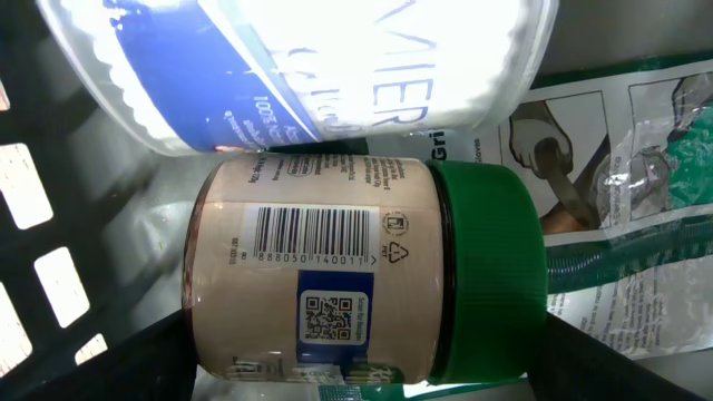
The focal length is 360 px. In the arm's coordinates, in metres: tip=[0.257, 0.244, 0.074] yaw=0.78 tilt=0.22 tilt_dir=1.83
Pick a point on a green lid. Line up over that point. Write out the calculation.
Green lid: at (490, 272)
Spot straight below the gripper: (355, 328)
Offset right in the image ≈ 0.029 m
Offset up in the image ≈ 0.022 m
Image right, in the arm's axes = (cos(yaw), sin(yaw)) = (cos(0.78), sin(0.78)) = (0.711, 0.703)
Image up, in the arm's axes = (-sin(yaw), cos(yaw)) = (-0.703, 0.711)
Move = offset right × image right + offset up × image up = 0.029 × (0.711, 0.703) + 0.022 × (-0.703, 0.711) = (0.005, 0.036) m
Target = tip + move = (0.257, 0.244) + (0.005, 0.036) = (0.262, 0.280) m
Distance to move = √(0.005² + 0.036²) = 0.036 m
Lined up before moving (within 0.02 m)? 0.036 ≥ 0.02, so no
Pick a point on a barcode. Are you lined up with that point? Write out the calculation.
Barcode: at (314, 232)
Spot straight below the gripper: (355, 328)
Offset right in the image ≈ -0.010 m
Offset up in the image ≈ 0.030 m
Image right, in the arm's axes = (cos(yaw), sin(yaw)) = (cos(0.78), sin(0.78)) = (0.711, 0.703)
Image up, in the arm's axes = (-sin(yaw), cos(yaw)) = (-0.703, 0.711)
Move = offset right × image right + offset up × image up = -0.010 × (0.711, 0.703) + 0.030 × (-0.703, 0.711) = (-0.028, 0.014) m
Target = tip + move = (0.257, 0.244) + (-0.028, 0.014) = (0.229, 0.258) m
Distance to move = √((-0.028)² + 0.014²) = 0.031 m
Lined up (within 0.02 m)? 0.031 ≥ 0.02, so no
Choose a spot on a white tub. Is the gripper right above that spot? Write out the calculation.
White tub: at (334, 61)
Spot straight below the gripper: (355, 328)
Offset right in the image ≈ -0.005 m
Offset up in the image ≈ 0.066 m
Image right, in the arm's axes = (cos(yaw), sin(yaw)) = (cos(0.78), sin(0.78)) = (0.711, 0.703)
Image up, in the arm's axes = (-sin(yaw), cos(yaw)) = (-0.703, 0.711)
Move = offset right × image right + offset up × image up = -0.005 × (0.711, 0.703) + 0.066 × (-0.703, 0.711) = (-0.050, 0.043) m
Target = tip + move = (0.257, 0.244) + (-0.050, 0.043) = (0.207, 0.287) m
Distance to move = √((-0.050)² + 0.043²) = 0.066 m
Lined up (within 0.02 m)? 0.066 ≥ 0.02, so no
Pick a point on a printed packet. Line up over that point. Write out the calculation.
Printed packet: at (624, 191)
Spot straight below the gripper: (355, 328)
Offset right in the image ≈ 0.109 m
Offset up in the image ≈ 0.026 m
Image right, in the arm's axes = (cos(yaw), sin(yaw)) = (cos(0.78), sin(0.78)) = (0.711, 0.703)
Image up, in the arm's axes = (-sin(yaw), cos(yaw)) = (-0.703, 0.711)
Move = offset right × image right + offset up × image up = 0.109 × (0.711, 0.703) + 0.026 × (-0.703, 0.711) = (0.059, 0.095) m
Target = tip + move = (0.257, 0.244) + (0.059, 0.095) = (0.316, 0.339) m
Distance to move = √(0.059² + 0.095²) = 0.112 m
Lined up before moving (within 0.02 m)? 0.112 ≥ 0.02, so no
